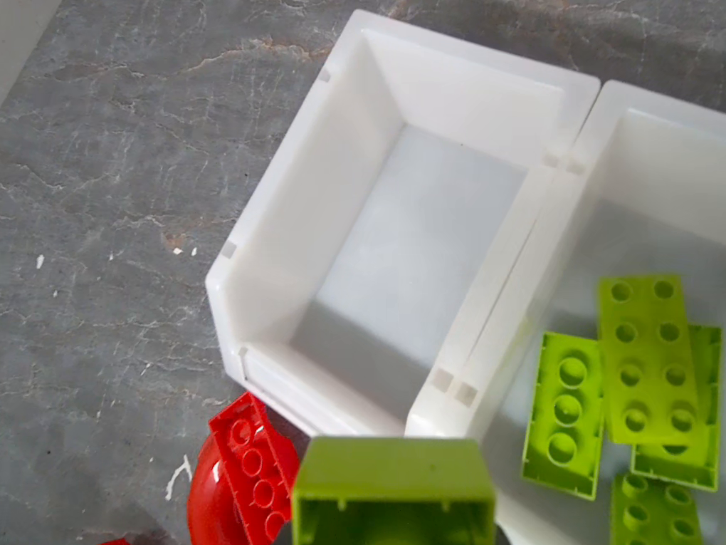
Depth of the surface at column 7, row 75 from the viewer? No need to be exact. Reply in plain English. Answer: From where the picture was taken, the surface at column 7, row 75 is about 529 mm away.
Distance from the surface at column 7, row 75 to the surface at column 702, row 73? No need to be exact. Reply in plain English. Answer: The vector from the surface at column 702, row 73 to the surface at column 7, row 75 has a length of 631 mm.
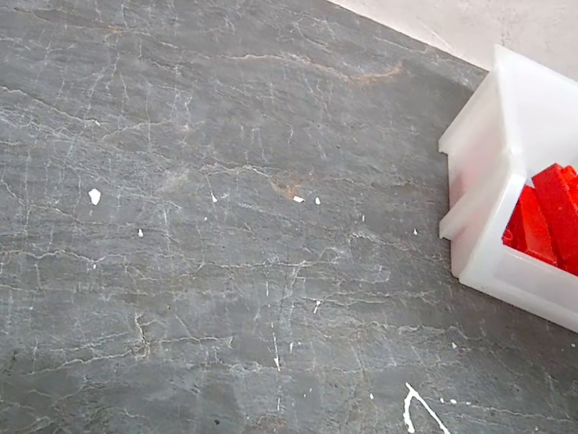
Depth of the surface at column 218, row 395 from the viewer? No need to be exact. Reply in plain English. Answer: From where the picture was taken, the surface at column 218, row 395 is about 246 mm away.
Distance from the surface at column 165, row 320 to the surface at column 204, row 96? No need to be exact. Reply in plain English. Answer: The vector from the surface at column 204, row 96 to the surface at column 165, row 320 has a length of 173 mm.
